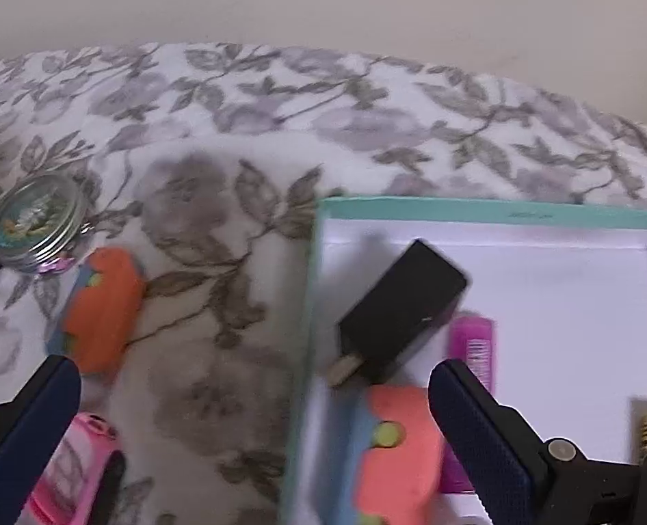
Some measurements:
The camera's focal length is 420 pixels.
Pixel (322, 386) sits 18 centimetres from the camera.
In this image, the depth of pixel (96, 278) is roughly 19 centimetres.
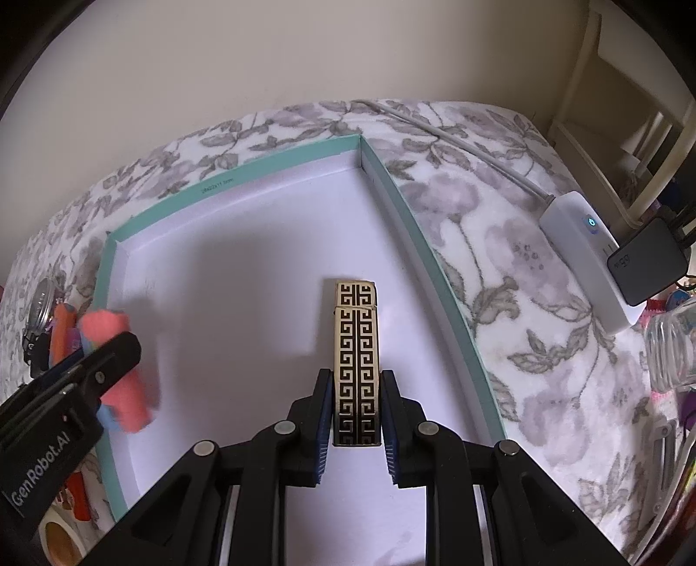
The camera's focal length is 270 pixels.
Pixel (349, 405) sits 10 centimetres from the camera.
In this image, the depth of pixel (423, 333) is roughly 14 centimetres.
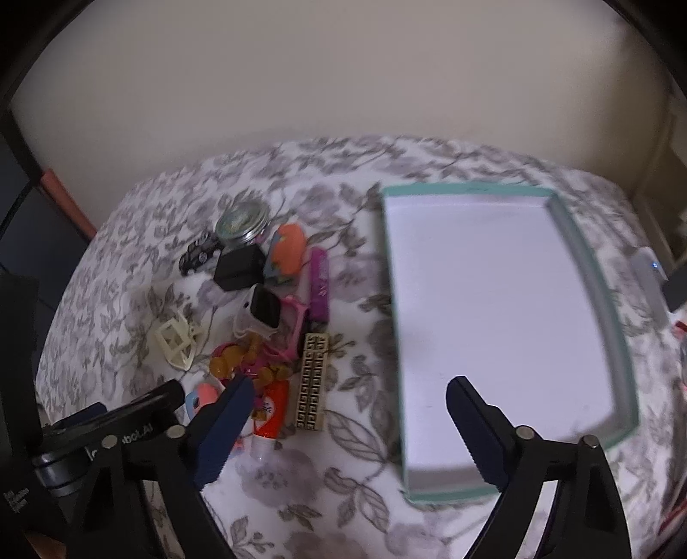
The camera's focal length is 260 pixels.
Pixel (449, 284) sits 23 centimetres from the camera.
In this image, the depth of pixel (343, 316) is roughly 24 centimetres.
